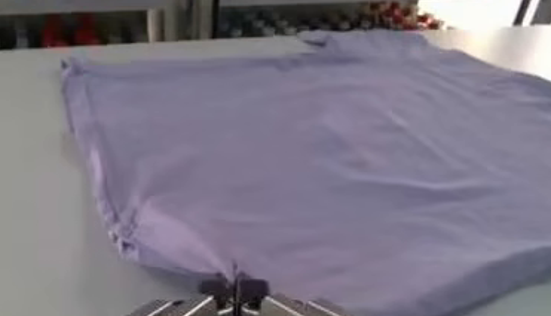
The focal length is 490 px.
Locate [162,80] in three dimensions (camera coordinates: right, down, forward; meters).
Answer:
(-0.124, -0.084, 0.526)

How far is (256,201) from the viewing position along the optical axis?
1.210 ft

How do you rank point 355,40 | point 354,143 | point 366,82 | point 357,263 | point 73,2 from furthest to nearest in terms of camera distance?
point 73,2 → point 355,40 → point 366,82 → point 354,143 → point 357,263

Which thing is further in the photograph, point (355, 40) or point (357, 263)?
point (355, 40)

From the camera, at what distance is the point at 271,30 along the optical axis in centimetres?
136.0

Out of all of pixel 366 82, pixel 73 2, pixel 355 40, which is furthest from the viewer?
pixel 73 2

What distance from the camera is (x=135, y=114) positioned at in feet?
1.495

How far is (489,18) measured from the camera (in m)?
1.844

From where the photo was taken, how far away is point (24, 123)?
0.415 meters

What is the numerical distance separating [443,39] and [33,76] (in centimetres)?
58.6

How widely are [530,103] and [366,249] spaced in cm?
37.1

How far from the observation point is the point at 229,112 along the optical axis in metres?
0.484

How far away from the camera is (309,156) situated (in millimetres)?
435

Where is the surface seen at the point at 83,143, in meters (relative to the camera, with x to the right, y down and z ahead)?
(-0.162, -0.013, 0.397)

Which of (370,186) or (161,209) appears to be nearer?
(161,209)

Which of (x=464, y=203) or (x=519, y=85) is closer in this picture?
(x=464, y=203)

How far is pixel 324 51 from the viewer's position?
26.15 inches

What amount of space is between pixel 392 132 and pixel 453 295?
211 mm

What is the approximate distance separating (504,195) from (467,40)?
42.9 cm

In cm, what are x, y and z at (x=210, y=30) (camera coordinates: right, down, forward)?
(-14.8, -28.4, 108.8)

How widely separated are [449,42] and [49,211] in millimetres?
643

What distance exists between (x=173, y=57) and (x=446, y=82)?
33.1 cm

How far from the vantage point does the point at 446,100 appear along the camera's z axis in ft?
1.913
